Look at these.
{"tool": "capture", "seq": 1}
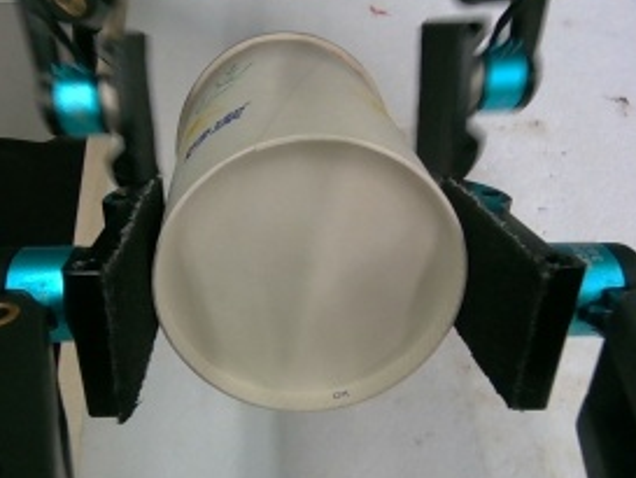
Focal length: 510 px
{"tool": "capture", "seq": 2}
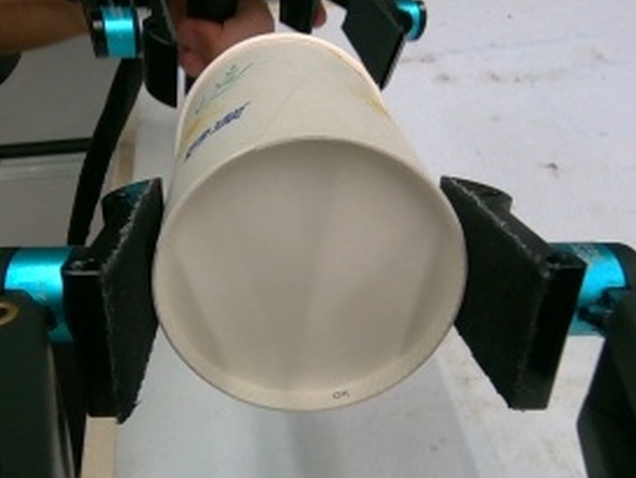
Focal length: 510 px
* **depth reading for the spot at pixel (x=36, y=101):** 151.7 cm
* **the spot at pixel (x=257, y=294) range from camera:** 8.6 cm
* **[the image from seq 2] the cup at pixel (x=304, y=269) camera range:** 8.5 cm
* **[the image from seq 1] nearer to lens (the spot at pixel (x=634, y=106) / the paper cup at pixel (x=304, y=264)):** the paper cup at pixel (x=304, y=264)
